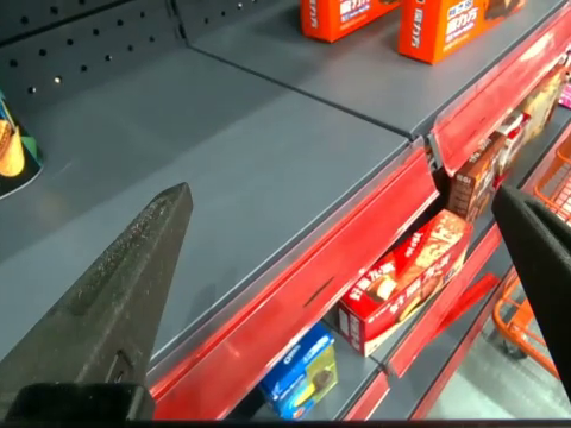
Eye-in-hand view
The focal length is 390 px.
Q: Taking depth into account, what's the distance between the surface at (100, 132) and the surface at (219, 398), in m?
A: Straight line: 0.211m.
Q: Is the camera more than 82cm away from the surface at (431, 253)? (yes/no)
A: no
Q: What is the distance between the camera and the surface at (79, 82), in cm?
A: The camera is 33.8cm from the surface at (79, 82).
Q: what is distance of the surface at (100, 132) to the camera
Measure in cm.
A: 29.6cm from the camera.
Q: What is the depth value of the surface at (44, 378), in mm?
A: About 69mm.
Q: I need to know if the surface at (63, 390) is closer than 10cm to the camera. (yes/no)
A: yes
